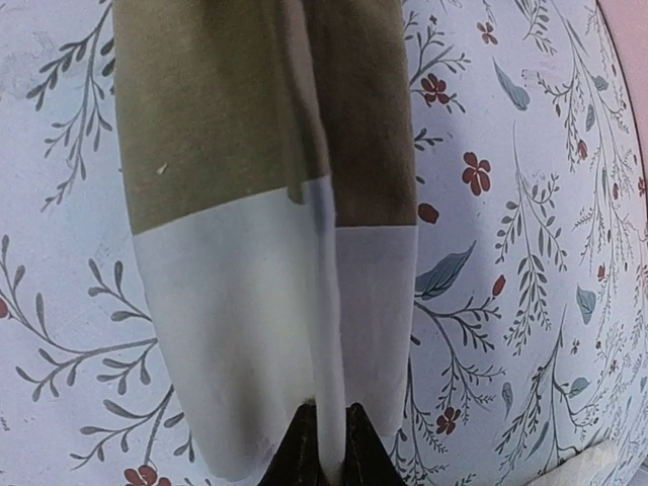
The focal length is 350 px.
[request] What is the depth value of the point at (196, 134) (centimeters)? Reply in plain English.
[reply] The point at (196, 134) lies at roughly 8.1 cm from the camera.
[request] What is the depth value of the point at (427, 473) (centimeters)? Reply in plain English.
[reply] The point at (427, 473) lies at roughly 12.9 cm from the camera.
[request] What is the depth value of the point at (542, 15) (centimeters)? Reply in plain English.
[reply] The point at (542, 15) lies at roughly 13.9 cm from the camera.
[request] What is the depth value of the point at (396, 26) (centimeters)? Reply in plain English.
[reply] The point at (396, 26) lies at roughly 10.2 cm from the camera.
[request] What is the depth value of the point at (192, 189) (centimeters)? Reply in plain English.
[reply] The point at (192, 189) lies at roughly 8.2 cm from the camera.
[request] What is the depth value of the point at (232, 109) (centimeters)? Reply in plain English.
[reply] The point at (232, 109) lies at roughly 8.3 cm from the camera.
